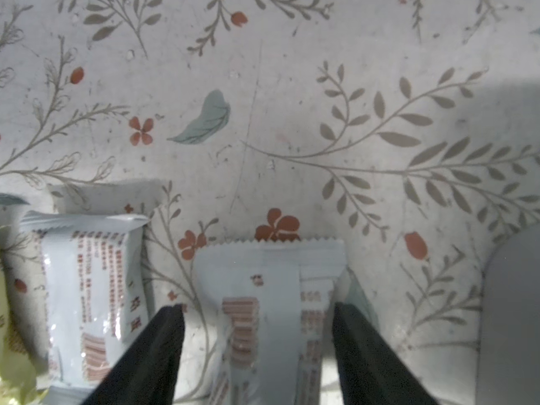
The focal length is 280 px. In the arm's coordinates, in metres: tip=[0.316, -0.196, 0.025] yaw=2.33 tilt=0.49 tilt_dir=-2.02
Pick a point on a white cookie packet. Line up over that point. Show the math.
White cookie packet: at (257, 270)
Going straight down, the gripper lands at: (254, 319)
Error right in the image ~ 0.000 m
Error up in the image ~ 0.015 m
Image right, in the arm's axes = (cos(yaw), sin(yaw)) = (cos(2.33), sin(2.33)) = (-0.688, 0.725)
Image up, in the arm's axes = (-sin(yaw), cos(yaw)) = (-0.725, -0.688)
Move = error right * image right + error up * image up = 0.000 * (-0.688, 0.725) + 0.015 * (-0.725, -0.688) = (-0.011, -0.010) m
Goal = tip + move = (0.316, -0.196) + (-0.011, -0.010) = (0.305, -0.206) m
Length of the move = sqrt((-0.011)**2 + (-0.010)**2) = 0.015 m
Lined up to begin with (within 0.02 m)? 0.015 < 0.02, so yes
